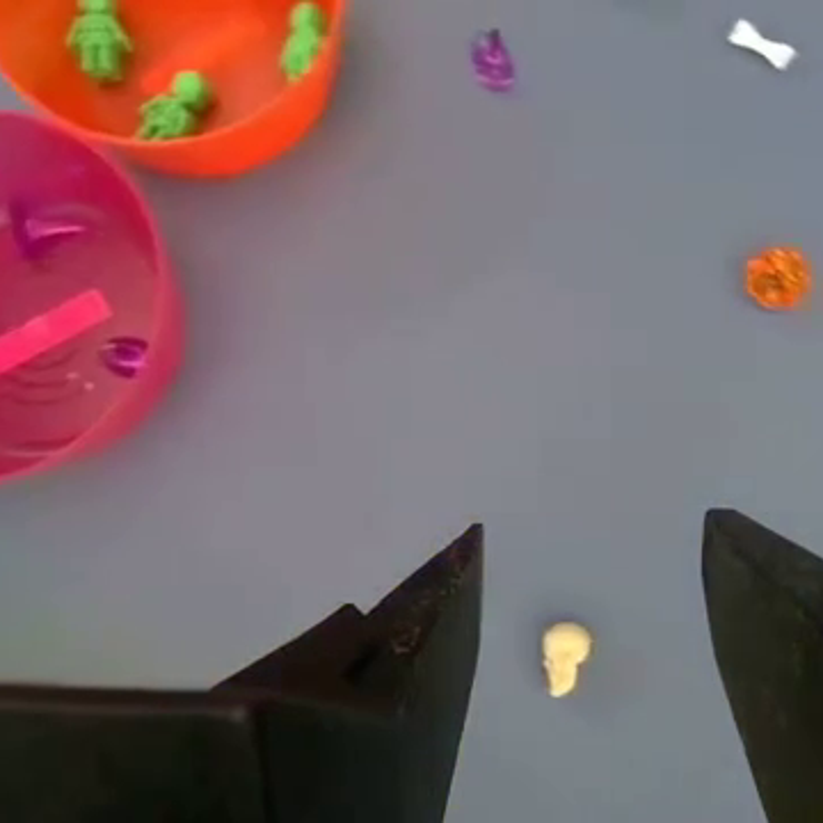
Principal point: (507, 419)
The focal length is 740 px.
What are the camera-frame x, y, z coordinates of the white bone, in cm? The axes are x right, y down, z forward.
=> 10.0, -14.9, 29.3
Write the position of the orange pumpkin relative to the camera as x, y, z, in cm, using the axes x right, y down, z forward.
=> 10.0, -5.4, 27.6
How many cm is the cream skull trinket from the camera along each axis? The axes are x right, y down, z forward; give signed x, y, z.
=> 1.9, 8.0, 24.5
